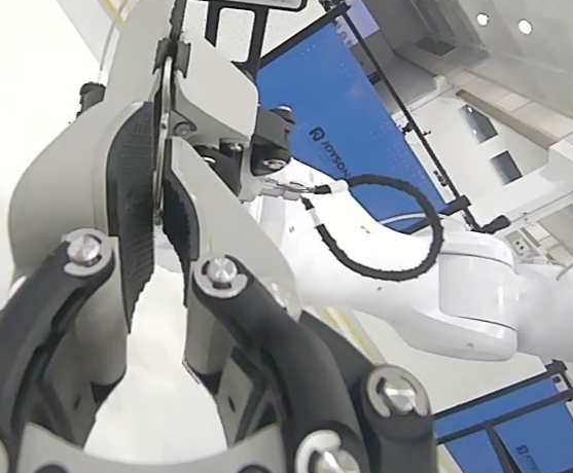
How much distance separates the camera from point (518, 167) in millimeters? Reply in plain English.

Relative to the camera, point (518, 167) sits at a depth of 6328 mm.

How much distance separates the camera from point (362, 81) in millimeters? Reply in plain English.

Relative to the camera, point (362, 81) sits at a depth of 3133 mm.

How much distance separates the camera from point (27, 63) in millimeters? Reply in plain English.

Relative to the camera, point (27, 63) sits at a depth of 451 mm.

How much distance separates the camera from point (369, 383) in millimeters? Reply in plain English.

Relative to the camera, point (369, 383) sits at a depth of 83 mm.

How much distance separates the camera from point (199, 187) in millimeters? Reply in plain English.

Relative to the camera, point (199, 187) sits at a depth of 109 mm.

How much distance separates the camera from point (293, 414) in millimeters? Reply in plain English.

Relative to the camera, point (293, 414) sits at a depth of 73 mm.

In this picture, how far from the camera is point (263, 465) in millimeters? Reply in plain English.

The camera's distance to point (263, 465) comes out to 69 mm.

